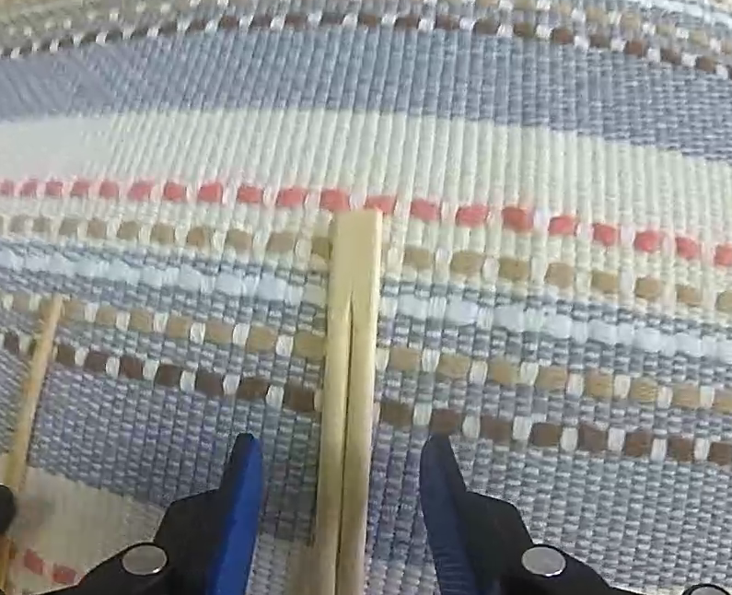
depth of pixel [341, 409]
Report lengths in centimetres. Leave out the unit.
14.3
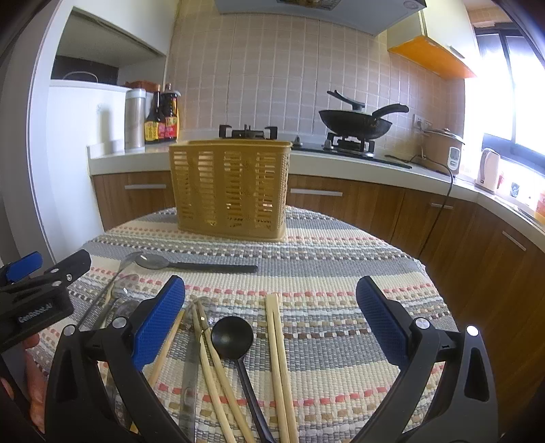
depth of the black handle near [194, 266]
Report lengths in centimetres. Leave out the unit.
26.2
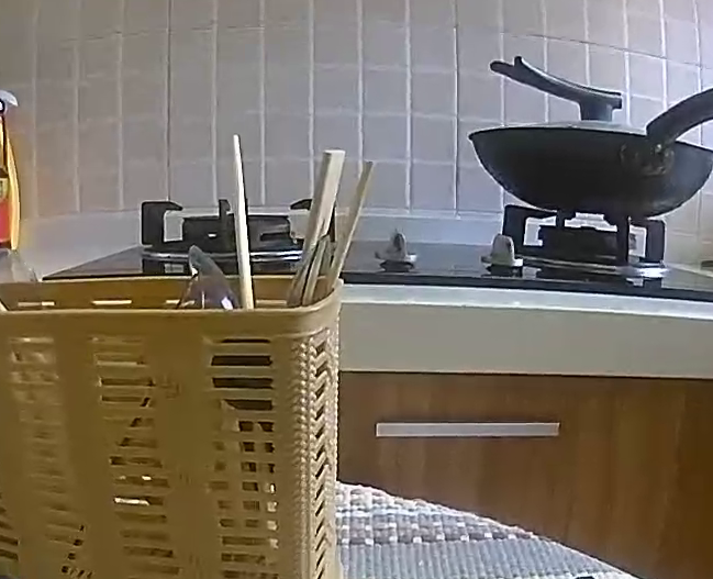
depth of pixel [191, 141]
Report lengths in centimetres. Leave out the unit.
103.5
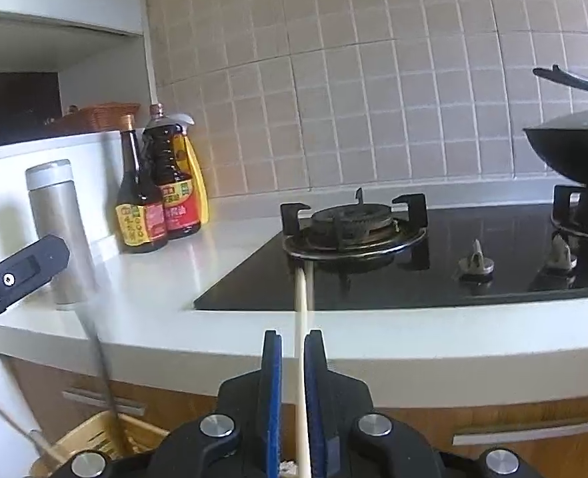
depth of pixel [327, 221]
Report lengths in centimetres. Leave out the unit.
61.2
